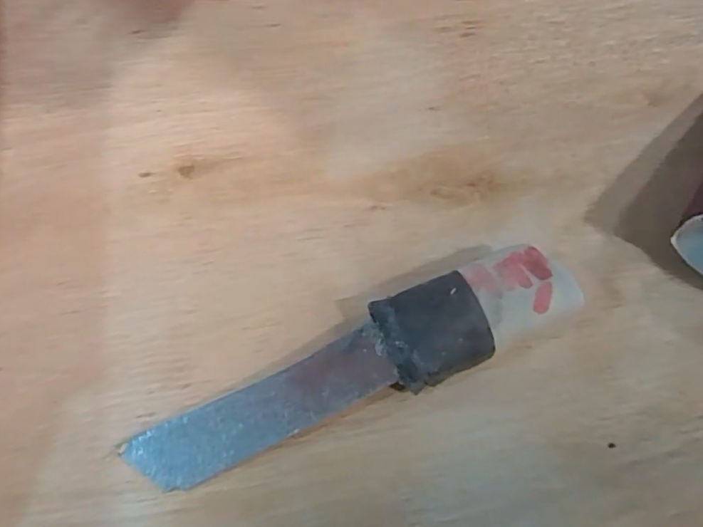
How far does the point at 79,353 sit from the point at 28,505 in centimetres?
3.7

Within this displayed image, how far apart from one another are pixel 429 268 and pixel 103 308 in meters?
0.090

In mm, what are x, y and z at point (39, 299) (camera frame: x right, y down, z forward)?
(-84, 10, 140)

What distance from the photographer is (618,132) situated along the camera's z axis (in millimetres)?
175

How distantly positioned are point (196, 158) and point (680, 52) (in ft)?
0.574

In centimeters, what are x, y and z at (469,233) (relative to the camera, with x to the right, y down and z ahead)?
(3.6, -0.9, 15.6)

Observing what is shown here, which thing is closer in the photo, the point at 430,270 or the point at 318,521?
the point at 318,521

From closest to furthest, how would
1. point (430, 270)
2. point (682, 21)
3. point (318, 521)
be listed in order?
point (318, 521) → point (430, 270) → point (682, 21)

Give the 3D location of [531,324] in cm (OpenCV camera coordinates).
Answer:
(4.4, 1.5, 12.6)

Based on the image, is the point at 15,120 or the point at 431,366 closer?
the point at 431,366

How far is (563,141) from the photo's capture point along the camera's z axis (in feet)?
0.565

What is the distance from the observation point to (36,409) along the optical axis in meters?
0.125

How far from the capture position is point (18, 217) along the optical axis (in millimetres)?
151

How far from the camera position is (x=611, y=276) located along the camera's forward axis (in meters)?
0.149

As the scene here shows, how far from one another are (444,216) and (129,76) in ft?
0.365

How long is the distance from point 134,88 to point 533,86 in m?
0.133

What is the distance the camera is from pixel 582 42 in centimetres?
18.4

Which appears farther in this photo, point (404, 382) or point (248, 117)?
point (248, 117)

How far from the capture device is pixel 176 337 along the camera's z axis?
0.449 feet

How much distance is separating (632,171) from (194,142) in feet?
0.465

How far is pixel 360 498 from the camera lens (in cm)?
11.0

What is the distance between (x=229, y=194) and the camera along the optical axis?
0.160 metres

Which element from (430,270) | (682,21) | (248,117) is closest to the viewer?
(430,270)
